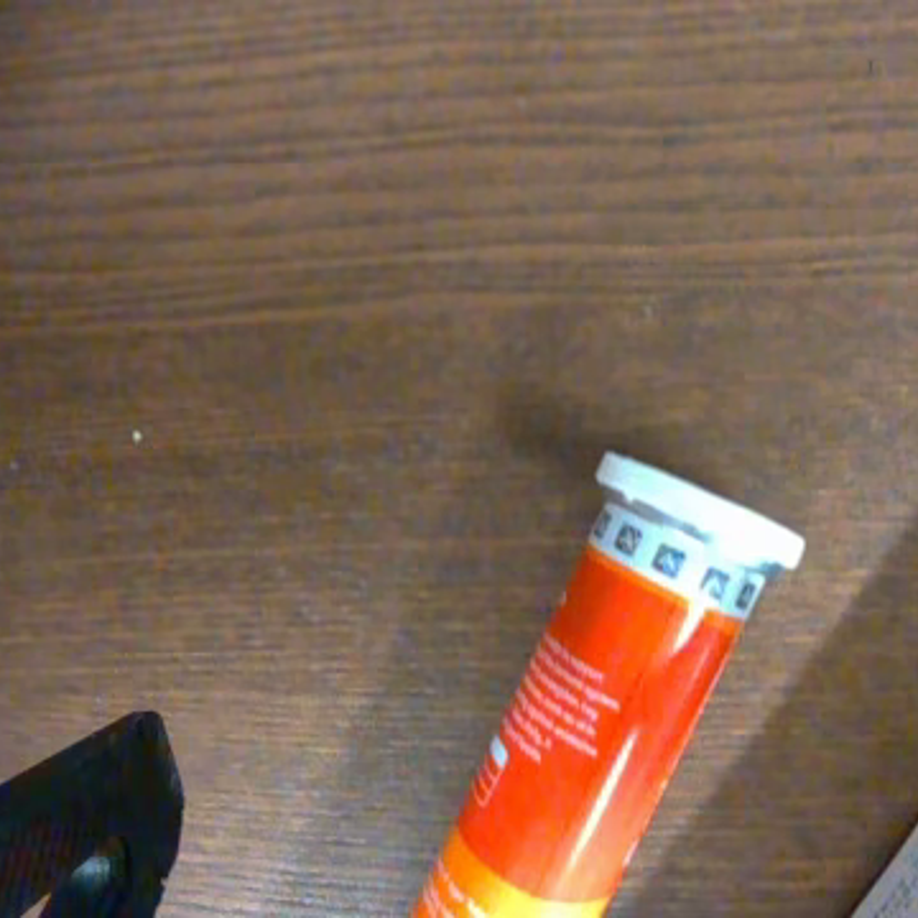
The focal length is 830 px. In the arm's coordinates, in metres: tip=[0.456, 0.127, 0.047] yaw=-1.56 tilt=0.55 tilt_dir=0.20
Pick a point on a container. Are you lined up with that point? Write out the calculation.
Container: at (687, 552)
Where the gripper would land: (597, 706)
Error right in the image ≈ 0.013 m
Error up in the image ≈ 0.023 m
Image right, in the arm's axes = (cos(yaw), sin(yaw)) = (cos(-1.56), sin(-1.56)) = (0.011, -1.000)
Image up, in the arm's axes = (-sin(yaw), cos(yaw)) = (1.000, 0.011)
Move = error right × image right + error up × image up = 0.013 × (0.011, -1.000) + 0.023 × (1.000, 0.011) = (0.023, -0.013) m
Target = tip + move = (0.456, 0.127) + (0.023, -0.013) = (0.479, 0.114) m
Distance to move = √(0.023² + (-0.013)²) = 0.026 m
Lined up (within 0.02 m)? 0.026 ≥ 0.02, so no
